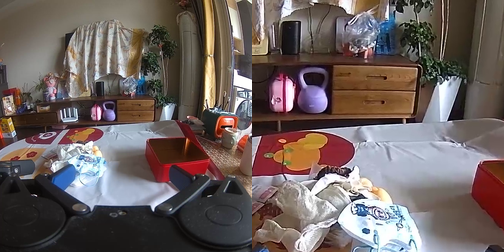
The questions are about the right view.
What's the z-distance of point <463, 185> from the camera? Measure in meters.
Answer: 0.610 m
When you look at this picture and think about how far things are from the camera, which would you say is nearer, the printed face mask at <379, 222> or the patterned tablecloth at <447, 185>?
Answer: The printed face mask
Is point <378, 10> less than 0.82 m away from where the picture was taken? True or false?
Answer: False
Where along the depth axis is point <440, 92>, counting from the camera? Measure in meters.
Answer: 1.999 m
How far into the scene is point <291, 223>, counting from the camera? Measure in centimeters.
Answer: 41.5 cm
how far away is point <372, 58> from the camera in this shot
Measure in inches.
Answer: 78.5 in
